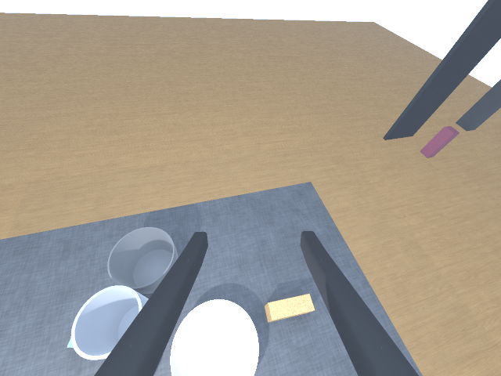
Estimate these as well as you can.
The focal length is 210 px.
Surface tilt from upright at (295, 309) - 90°
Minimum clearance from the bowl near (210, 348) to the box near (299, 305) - 1.3 inches
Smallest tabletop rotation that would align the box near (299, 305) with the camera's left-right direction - 11°
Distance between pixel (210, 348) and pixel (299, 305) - 7.3 inches
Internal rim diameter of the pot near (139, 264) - 4.4 inches
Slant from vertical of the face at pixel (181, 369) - 40°
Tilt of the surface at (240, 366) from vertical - 45°
